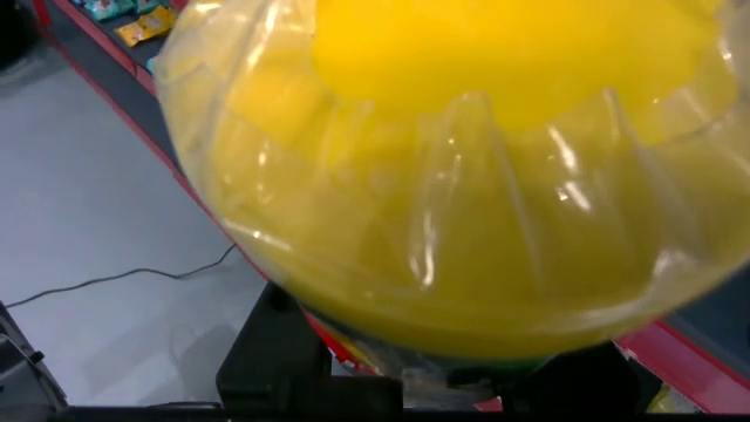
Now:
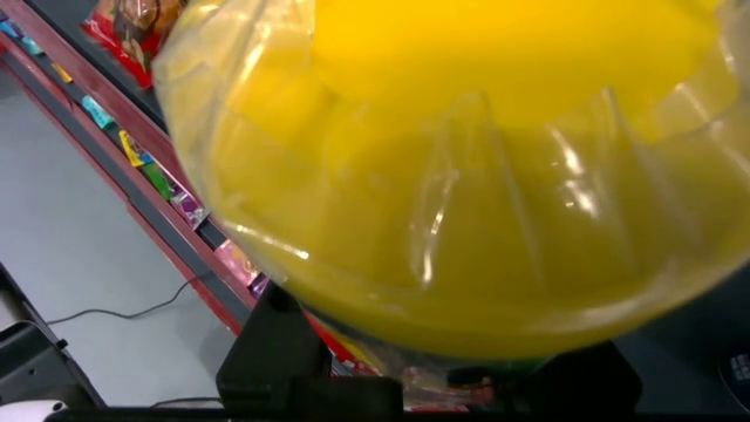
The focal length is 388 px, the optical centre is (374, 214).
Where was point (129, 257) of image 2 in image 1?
[175, 221]
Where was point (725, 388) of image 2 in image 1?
out of view
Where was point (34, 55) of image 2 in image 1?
[96, 21]
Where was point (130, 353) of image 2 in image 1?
[180, 310]
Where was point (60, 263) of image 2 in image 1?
[109, 225]
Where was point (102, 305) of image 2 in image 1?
[151, 265]
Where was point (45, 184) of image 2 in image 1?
[91, 152]
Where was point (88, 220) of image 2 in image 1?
[134, 186]
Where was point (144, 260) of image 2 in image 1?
[190, 225]
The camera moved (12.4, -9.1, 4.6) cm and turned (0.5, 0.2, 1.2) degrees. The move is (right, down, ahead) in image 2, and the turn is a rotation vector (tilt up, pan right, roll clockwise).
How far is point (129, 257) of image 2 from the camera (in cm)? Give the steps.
Match in image 1: (175, 221)
Lens distortion: small
With the camera's turn undone = (175, 221) rotated by (-0.5, -0.2, -1.2) degrees = (173, 229)
Disparity in x = 173 - 129 = 44 px
Pixels from centre = 173 - 374 = -201 px
Depth = (focal length * move right - pixels from centre * move ahead) / disparity = (388 * 12.4 - (-201) * 4.6) / 44 = (4811.2 - (-924.6)) / 44 = 5735.8 / 44 = 130.4 cm
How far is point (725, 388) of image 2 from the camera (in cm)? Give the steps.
Match in image 1: out of view, so can't triangulate
Depth by eye ≈ 28.2 cm
